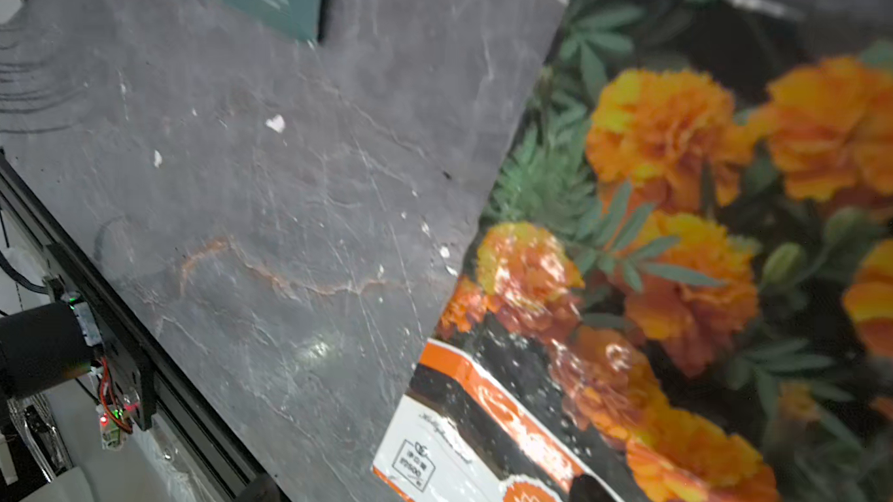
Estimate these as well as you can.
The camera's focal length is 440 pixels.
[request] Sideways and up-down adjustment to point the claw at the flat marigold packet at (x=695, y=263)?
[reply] Right 57 mm and up 43 mm.
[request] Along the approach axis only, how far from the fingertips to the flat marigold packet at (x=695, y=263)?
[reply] About 20 mm.
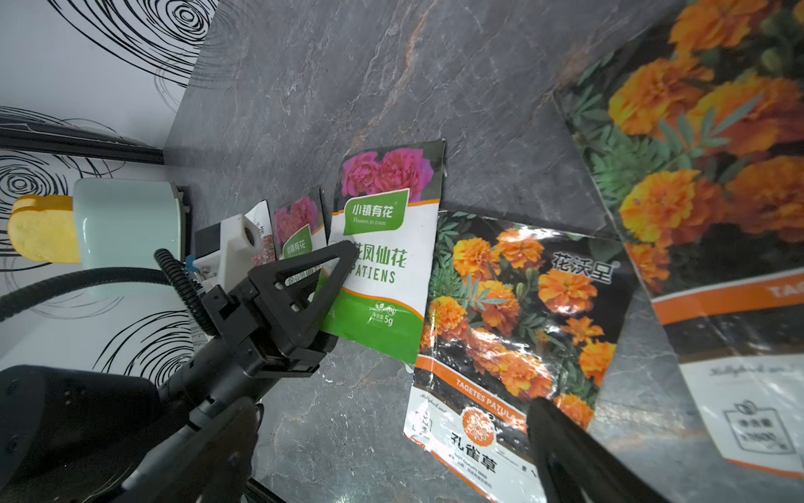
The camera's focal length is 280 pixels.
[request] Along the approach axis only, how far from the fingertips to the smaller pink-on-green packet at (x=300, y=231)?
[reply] About 226 mm.
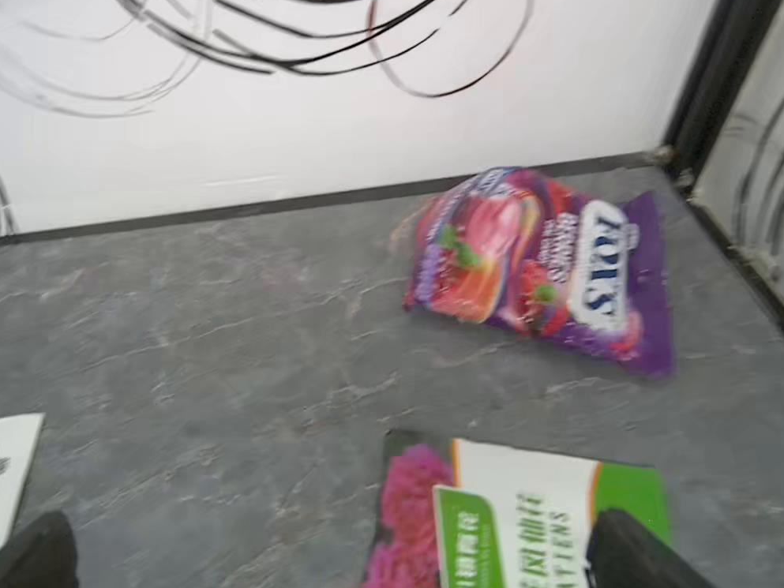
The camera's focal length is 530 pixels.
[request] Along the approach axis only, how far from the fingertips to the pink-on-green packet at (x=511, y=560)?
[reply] About 107 mm.
